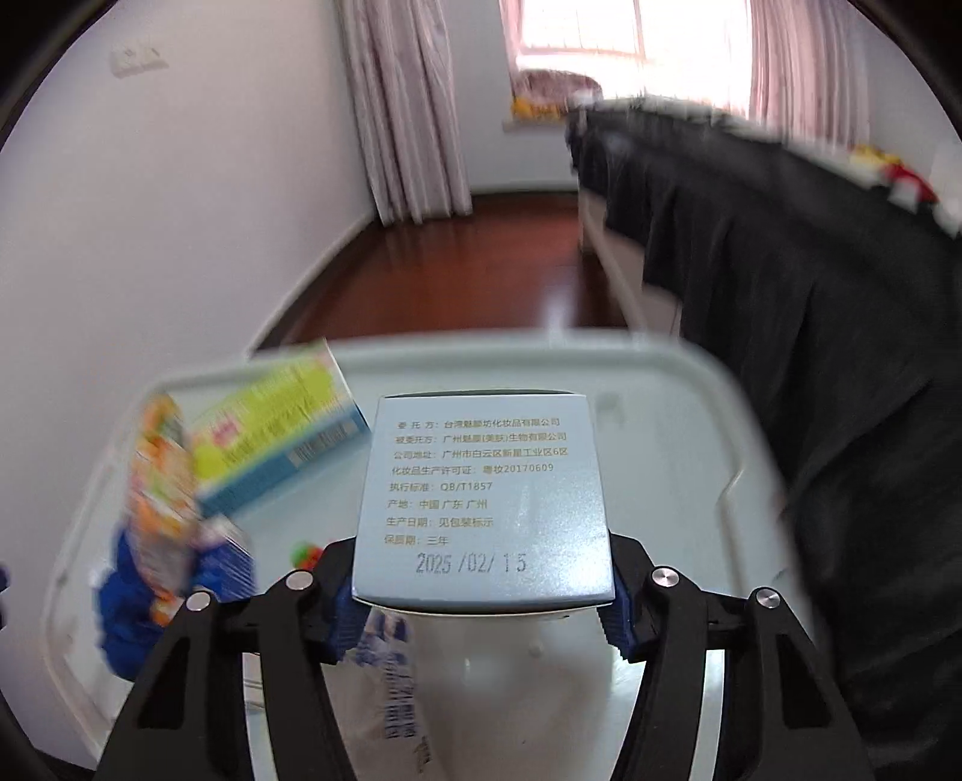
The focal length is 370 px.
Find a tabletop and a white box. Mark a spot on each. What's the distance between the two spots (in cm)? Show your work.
Tabletop: pixel (673, 433), depth: about 21.7 cm
White box: pixel (481, 498), depth: about 8.5 cm
Offset across the image: about 12.3 cm
Depth offset = 21.7 - 8.5 = 13.2 cm
Total distance = sqrt(offset across the image^2 + depth offset^2) = sqrt(12.3^2 + 13.2^2) = 18.0 cm
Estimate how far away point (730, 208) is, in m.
0.221
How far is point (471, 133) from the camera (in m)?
1.396
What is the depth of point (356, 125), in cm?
125.4
